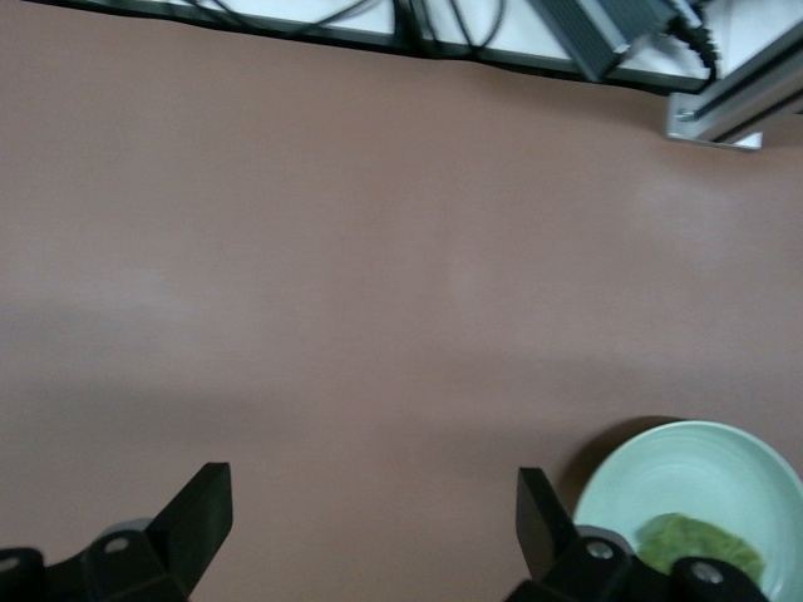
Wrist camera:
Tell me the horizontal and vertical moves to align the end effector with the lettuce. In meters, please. right by 0.241, then down by 0.144
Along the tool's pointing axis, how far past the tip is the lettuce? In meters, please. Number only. 0.207
